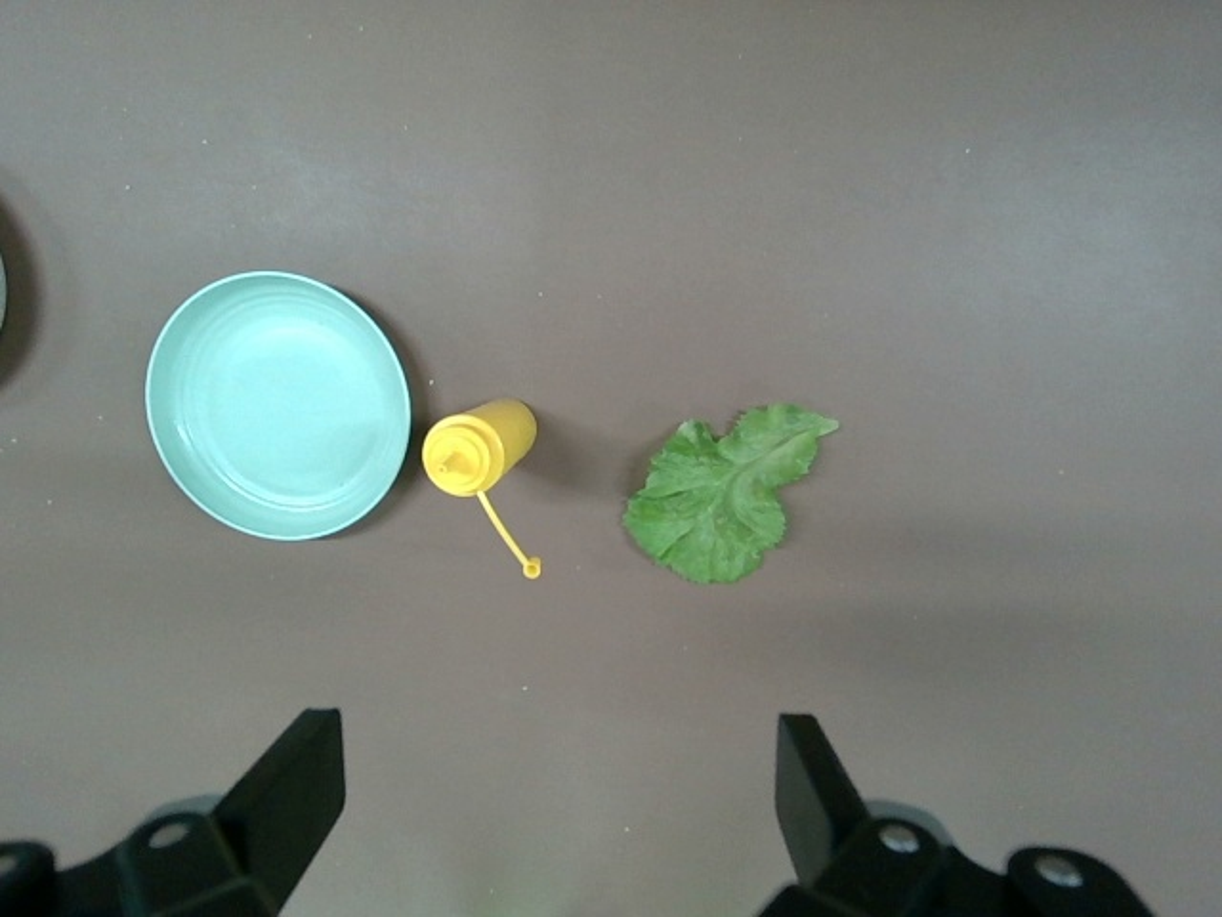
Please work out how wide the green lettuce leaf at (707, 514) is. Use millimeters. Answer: 99
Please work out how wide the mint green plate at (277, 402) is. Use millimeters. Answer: 197
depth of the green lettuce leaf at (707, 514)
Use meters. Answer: 0.557
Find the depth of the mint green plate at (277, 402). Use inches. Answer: 22.0
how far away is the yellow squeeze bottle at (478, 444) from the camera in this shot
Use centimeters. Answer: 41.1
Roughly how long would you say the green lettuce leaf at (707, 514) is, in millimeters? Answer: 143
